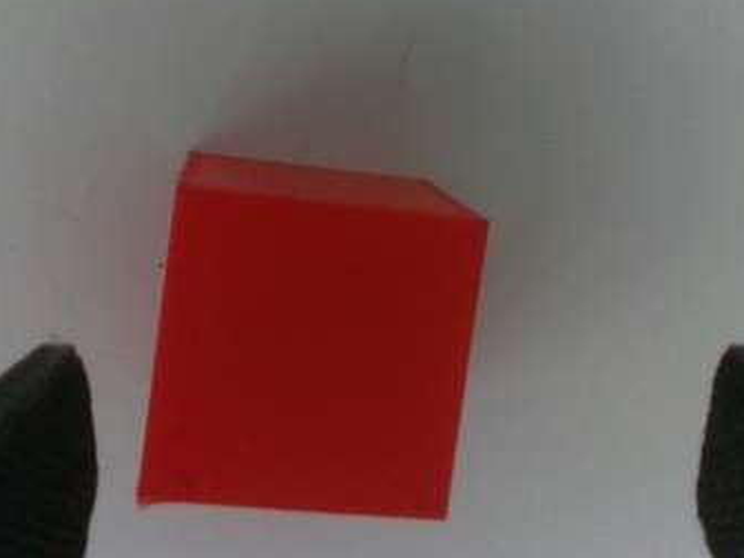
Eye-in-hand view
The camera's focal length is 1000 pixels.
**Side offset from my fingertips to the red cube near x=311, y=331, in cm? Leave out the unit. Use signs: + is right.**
-1.2

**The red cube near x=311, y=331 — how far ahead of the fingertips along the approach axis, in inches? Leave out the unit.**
1.2

